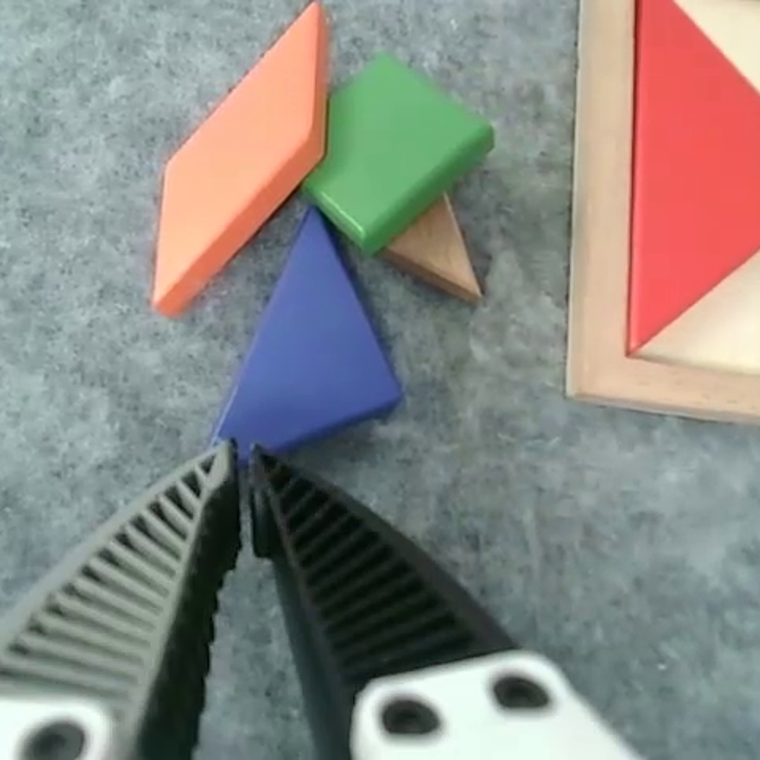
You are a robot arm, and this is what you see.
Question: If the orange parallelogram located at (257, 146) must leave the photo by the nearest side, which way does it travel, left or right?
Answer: left

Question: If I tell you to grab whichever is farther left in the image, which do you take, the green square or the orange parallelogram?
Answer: the orange parallelogram

